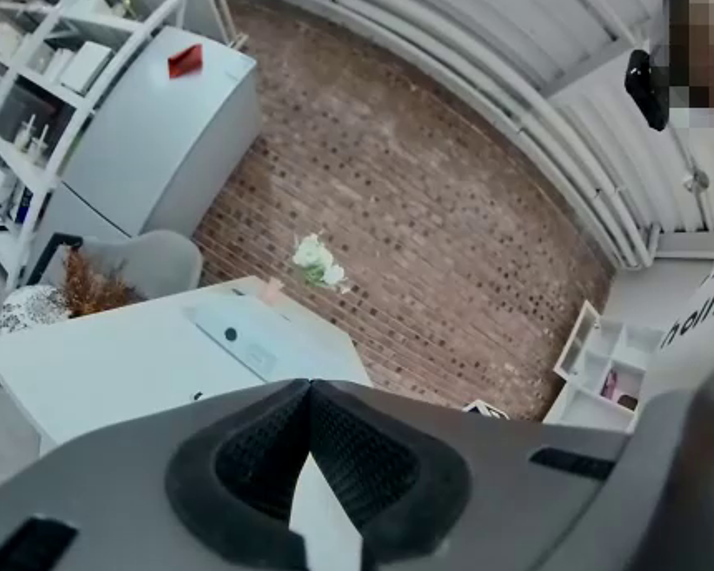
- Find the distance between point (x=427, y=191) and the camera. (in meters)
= 1.61
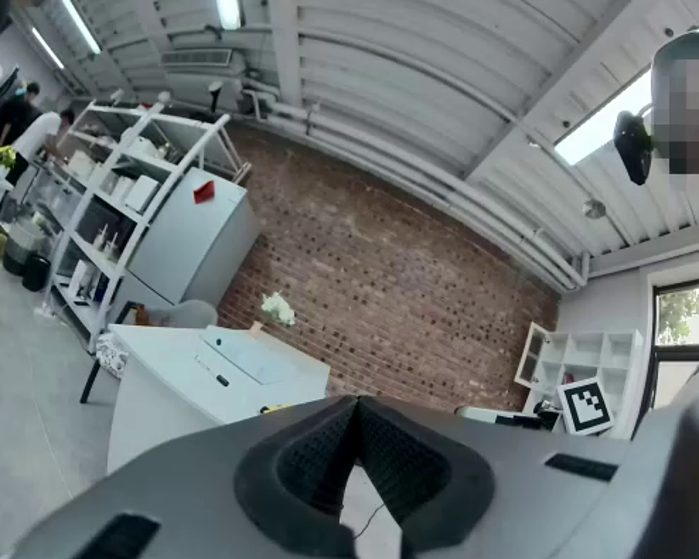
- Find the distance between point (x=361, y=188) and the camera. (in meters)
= 2.11
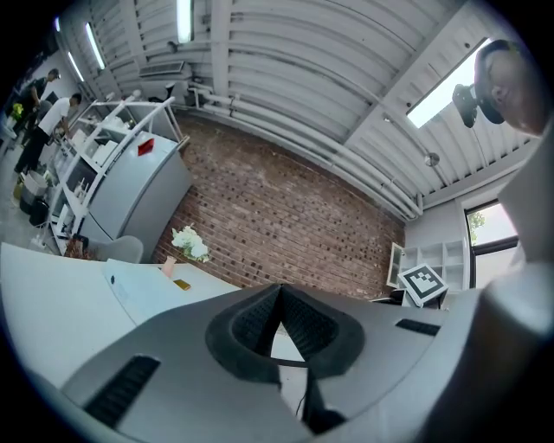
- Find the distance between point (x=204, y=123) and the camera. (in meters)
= 1.63
